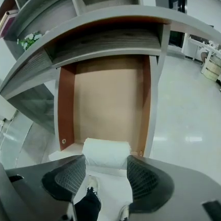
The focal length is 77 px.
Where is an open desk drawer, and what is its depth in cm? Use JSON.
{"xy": [110, 99], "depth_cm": 17.0}
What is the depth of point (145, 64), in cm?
12.8
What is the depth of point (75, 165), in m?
0.060
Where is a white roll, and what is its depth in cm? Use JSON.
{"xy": [105, 153], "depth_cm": 7.9}
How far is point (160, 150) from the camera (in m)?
0.519
